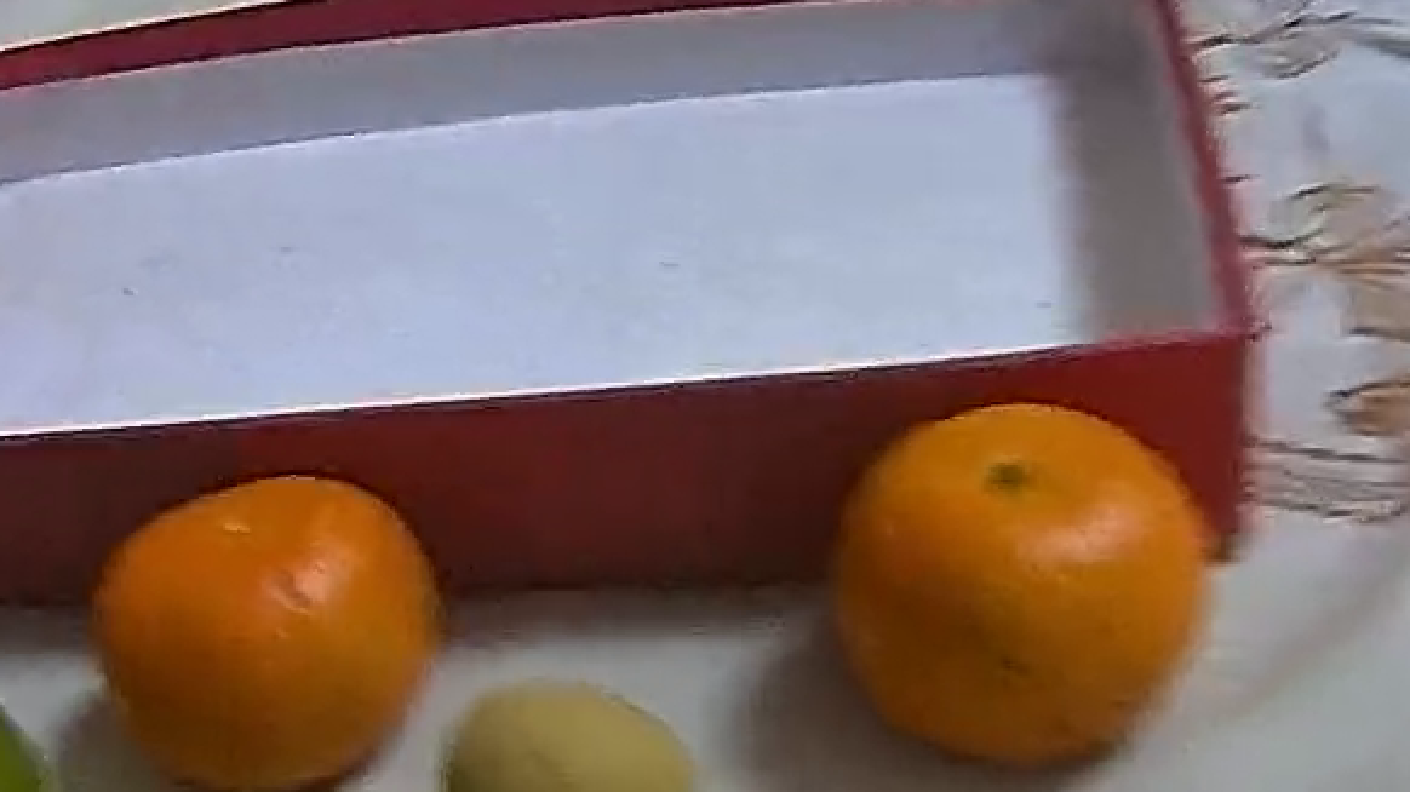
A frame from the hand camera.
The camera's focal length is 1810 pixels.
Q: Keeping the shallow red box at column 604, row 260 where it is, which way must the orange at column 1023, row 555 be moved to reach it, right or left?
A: Left
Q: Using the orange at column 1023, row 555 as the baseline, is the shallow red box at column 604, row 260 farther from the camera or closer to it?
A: Farther
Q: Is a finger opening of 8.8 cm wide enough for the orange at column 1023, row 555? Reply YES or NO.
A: YES
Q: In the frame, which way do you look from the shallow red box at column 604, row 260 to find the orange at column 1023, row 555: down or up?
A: Down
